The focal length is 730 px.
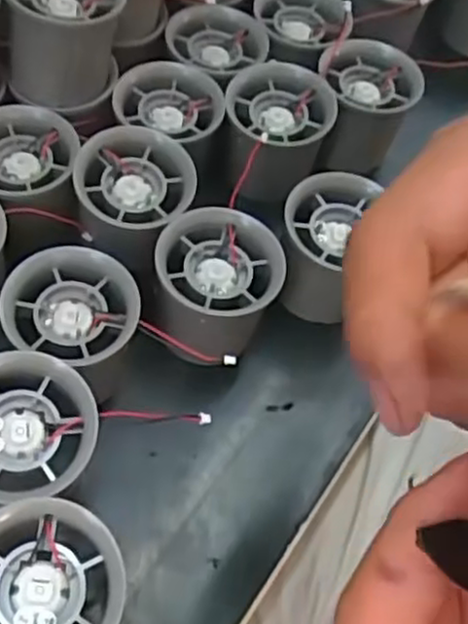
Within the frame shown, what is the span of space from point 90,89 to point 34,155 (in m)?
0.063

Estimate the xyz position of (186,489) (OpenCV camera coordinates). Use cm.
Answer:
(-2.1, 7.7, 32.2)

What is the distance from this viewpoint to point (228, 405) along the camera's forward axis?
34.0 centimetres

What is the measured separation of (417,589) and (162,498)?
182 mm

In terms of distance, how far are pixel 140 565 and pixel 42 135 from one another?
203 millimetres

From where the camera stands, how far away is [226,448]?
333 mm

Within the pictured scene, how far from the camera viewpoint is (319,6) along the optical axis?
0.428 meters

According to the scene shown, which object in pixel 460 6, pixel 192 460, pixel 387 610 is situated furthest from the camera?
pixel 460 6

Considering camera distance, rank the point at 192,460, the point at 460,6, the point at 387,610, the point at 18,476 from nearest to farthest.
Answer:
the point at 387,610 → the point at 18,476 → the point at 192,460 → the point at 460,6

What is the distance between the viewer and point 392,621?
152 mm

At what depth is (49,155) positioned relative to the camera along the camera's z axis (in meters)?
0.340

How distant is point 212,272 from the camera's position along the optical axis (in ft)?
1.067

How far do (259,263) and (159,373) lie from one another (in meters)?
0.070

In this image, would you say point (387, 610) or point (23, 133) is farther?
point (23, 133)

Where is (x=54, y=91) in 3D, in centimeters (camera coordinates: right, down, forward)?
(-9.9, -12.1, 38.7)

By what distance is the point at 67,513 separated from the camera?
0.826 ft

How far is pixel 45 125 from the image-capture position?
344mm

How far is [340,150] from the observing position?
412mm

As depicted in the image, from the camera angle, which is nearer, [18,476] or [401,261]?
[401,261]

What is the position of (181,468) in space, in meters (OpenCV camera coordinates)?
(-0.024, 0.069, 0.325)

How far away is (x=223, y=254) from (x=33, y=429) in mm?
117

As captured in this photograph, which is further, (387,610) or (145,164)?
(145,164)
